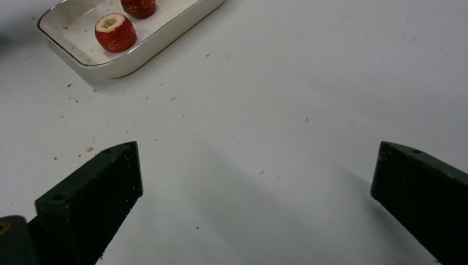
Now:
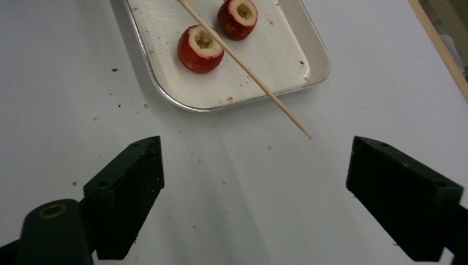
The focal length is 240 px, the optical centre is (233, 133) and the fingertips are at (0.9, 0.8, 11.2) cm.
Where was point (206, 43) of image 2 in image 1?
[111, 23]
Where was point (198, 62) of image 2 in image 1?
[111, 38]
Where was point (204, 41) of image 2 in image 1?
[110, 23]
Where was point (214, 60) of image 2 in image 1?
[122, 28]
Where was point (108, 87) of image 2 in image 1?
[67, 96]
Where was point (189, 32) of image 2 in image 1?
[96, 26]
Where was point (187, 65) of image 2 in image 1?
[111, 49]
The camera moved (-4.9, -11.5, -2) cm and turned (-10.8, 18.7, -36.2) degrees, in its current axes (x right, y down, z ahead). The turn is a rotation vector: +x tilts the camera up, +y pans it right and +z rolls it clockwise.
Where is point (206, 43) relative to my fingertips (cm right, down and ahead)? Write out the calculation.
Match in image 1: (111, 23)
Lens distortion: small
With the camera's turn undone = (111, 23) rotated by (10.8, -18.7, 36.2) degrees = (116, -172)
Parallax in y = -172 - 43 = -215 px
Pixels from centre = -172 - 133 = -305 px
Depth = (focal length · move down - pixels from centre · move ahead) / parallax = (240 · (-11.5) - (-305) · (-2)) / (-215) = (-2760 - 610) / (-215) = -3370 / (-215) = 15.7 cm
Right of the camera = (x - centre x) · depth / focal length = (206 - 233) · 15.7 / 240 = -1.8 cm
Down from the camera = (y - centre y) · depth / focal length = (43 - 133) · 15.7 / 240 = -5.9 cm
Offset = (right, down, depth) - fingertips = (-1.8, -5.9, 15.7) - (0.9, 0.8, 11.2) = (-2.7, -6.7, 4.5) cm
If I closed now, would that point be between the fingertips? no
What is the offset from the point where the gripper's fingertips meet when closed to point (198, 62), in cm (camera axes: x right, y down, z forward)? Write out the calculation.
Match in image 1: (111, 38)
Lens distortion: small
With the camera's turn undone = (111, 38) rotated by (10.8, -18.7, 36.2) degrees = (105, -153)
Parallax in y = -153 - 62 = -215 px
Pixels from centre = -153 - 133 = -286 px
Depth = (focal length · move down - pixels from centre · move ahead) / parallax = (240 · (-11.5) - (-286) · (-2)) / (-215) = (-2760 - 572) / (-215) = -3332 / (-215) = 15.5 cm
Right of the camera = (x - centre x) · depth / focal length = (198 - 233) · 15.5 / 240 = -2.3 cm
Down from the camera = (y - centre y) · depth / focal length = (62 - 133) · 15.5 / 240 = -4.6 cm
Offset = (right, down, depth) - fingertips = (-2.3, -4.6, 15.5) - (0.9, 0.8, 11.2) = (-3.2, -5.4, 4.3) cm
If I closed now, would that point be between the fingertips? no
